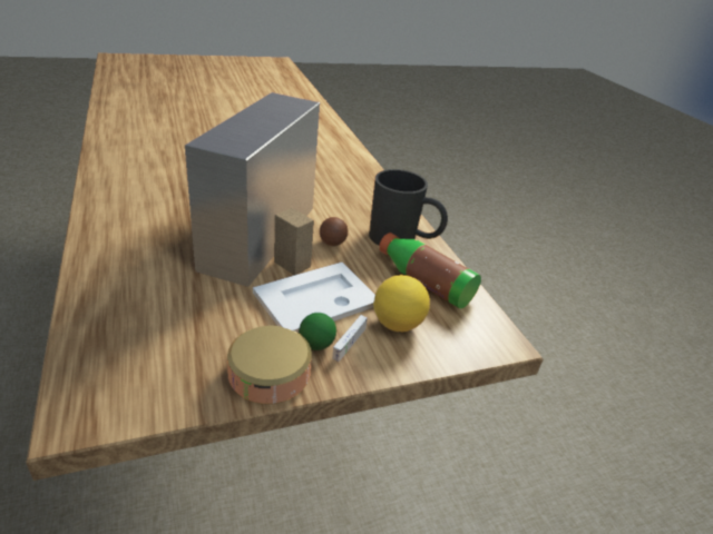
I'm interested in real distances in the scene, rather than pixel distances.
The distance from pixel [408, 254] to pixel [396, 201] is 8.3 cm.
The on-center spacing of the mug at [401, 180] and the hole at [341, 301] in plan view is 19.3 cm.
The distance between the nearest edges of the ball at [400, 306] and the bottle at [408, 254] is 3.9 cm.
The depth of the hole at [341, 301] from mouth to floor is 0.8 cm.
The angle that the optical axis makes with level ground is 35 deg.
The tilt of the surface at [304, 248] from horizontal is 90 deg.
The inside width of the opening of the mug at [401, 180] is 6.9 cm.
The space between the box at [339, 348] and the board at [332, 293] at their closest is 2.2 cm.
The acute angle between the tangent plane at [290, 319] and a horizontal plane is 0 deg.
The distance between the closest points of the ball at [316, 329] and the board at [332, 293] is 0.8 cm.
